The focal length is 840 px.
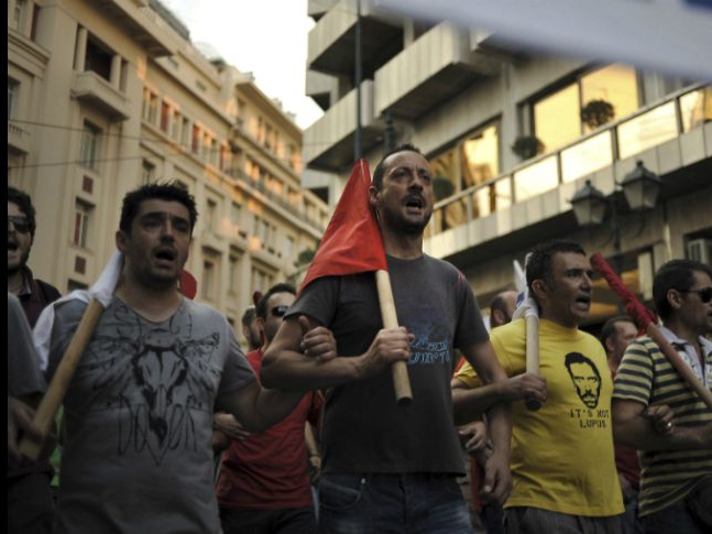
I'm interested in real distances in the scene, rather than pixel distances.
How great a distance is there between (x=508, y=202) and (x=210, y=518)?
13.4m

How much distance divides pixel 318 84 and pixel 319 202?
25.8 m

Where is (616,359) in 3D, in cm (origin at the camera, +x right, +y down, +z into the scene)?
(197, 70, 634)

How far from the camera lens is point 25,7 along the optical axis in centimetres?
827

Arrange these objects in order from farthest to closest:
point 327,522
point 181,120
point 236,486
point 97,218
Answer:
point 181,120
point 97,218
point 236,486
point 327,522

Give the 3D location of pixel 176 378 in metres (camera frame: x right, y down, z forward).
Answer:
(-0.63, 0.39, 2.94)

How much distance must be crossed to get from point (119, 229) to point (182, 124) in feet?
75.3

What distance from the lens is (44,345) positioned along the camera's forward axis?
2.79m

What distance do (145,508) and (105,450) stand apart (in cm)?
23

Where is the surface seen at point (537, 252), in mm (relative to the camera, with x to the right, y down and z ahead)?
(943, -74, 4355)

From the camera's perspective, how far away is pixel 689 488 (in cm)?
399

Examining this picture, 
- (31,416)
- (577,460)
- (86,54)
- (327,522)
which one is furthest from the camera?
(86,54)

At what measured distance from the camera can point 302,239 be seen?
157 feet

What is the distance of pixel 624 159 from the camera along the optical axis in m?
13.1

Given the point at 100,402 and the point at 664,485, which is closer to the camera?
the point at 100,402

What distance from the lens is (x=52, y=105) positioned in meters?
11.8

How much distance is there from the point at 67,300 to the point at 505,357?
78.9 inches

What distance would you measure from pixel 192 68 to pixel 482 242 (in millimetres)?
12836

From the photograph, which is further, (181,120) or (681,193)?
(181,120)

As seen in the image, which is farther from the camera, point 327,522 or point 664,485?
point 664,485

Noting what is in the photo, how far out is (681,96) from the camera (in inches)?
487

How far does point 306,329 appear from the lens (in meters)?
2.97

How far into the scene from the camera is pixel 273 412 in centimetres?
315
